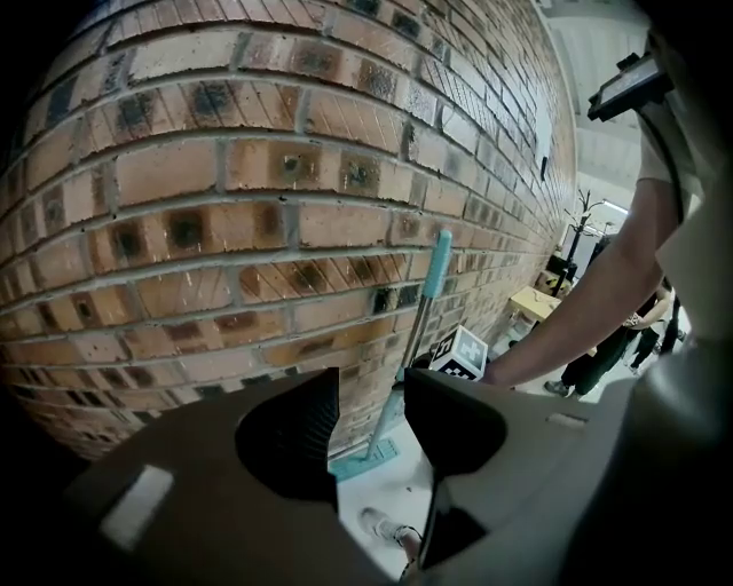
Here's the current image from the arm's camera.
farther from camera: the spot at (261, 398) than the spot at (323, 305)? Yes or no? No.
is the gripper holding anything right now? no, its jaws are open with nothing gripped between them.
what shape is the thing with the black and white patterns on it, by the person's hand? a cube
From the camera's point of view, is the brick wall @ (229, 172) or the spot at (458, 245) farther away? The spot at (458, 245).
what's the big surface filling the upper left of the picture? it's a brick wall.
